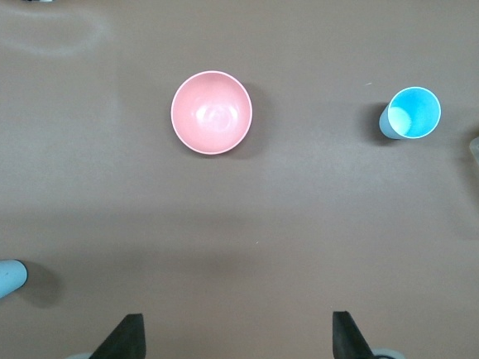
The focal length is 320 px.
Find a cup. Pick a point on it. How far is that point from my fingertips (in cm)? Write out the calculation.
Where the fingertips would meet: at (239, 316), depth ≈ 16.4 cm
Cup: at (410, 116), depth ≈ 53.5 cm
Ahead = object depth - fingertip depth = 53.5 - 16.4 = 37.1 cm
Right of the fingertips ≈ 26.3 cm
Down from the fingertips ≈ -20.0 cm
Distance = √(ahead² + right² + down²) = √(37.1² + 26.3² + (-20.0)²) = 49.7 cm
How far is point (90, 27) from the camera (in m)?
0.57
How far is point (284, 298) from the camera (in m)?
0.58
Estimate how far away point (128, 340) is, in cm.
13.1
